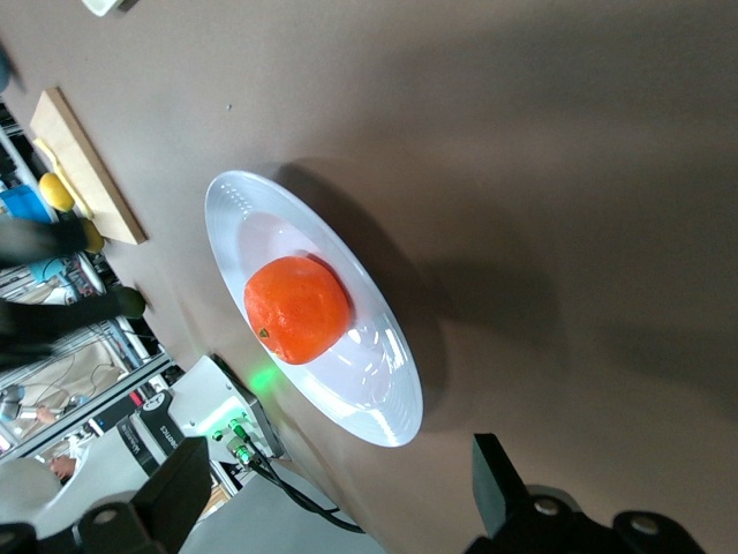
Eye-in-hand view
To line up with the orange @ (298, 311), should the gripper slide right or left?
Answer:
left
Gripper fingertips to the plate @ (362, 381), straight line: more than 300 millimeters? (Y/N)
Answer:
N
